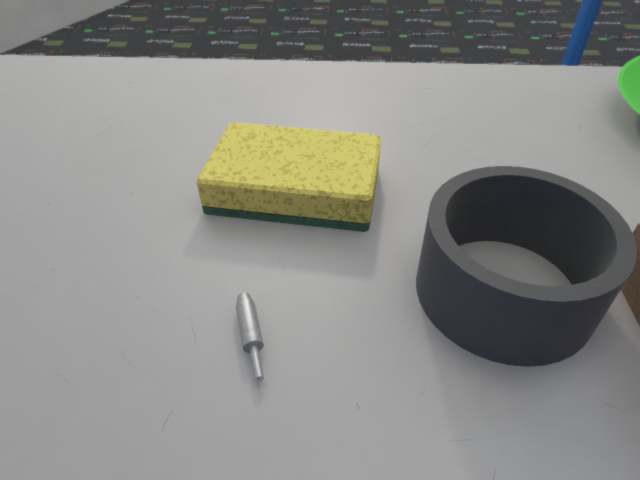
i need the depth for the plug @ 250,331 The depth is 23.8 cm.
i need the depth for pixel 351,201 The depth is 28.5 cm.
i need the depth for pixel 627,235 The depth is 22.8 cm.
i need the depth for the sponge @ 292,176 The depth is 29.6 cm.
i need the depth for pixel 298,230 The depth is 30.3 cm.
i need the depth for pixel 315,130 The depth is 33.2 cm.
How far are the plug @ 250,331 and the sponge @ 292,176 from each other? ~10.1 cm
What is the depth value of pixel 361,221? Pixel 361,221 sits about 29.4 cm away.
